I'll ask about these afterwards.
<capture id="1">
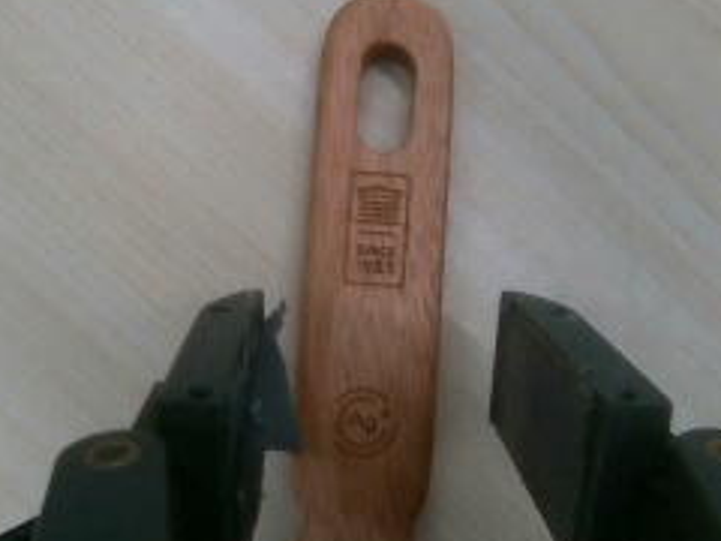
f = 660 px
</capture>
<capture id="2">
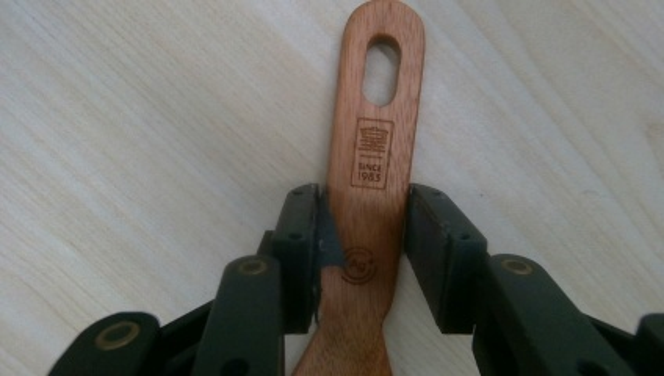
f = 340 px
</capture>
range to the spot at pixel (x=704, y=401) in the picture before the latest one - 0.133 metres.
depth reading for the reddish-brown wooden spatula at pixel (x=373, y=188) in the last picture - 0.105 metres.
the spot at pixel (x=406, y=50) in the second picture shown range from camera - 0.103 metres.
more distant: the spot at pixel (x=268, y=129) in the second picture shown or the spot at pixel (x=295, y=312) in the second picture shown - The spot at pixel (x=268, y=129) in the second picture shown.
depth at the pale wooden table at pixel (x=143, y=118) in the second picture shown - 0.112 metres.
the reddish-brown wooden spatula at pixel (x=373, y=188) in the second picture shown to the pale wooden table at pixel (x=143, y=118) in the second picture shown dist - 0.079 metres.
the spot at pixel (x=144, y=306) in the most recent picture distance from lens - 0.119 metres.
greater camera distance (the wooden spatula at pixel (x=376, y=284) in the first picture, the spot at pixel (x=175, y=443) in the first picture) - The wooden spatula at pixel (x=376, y=284) in the first picture.
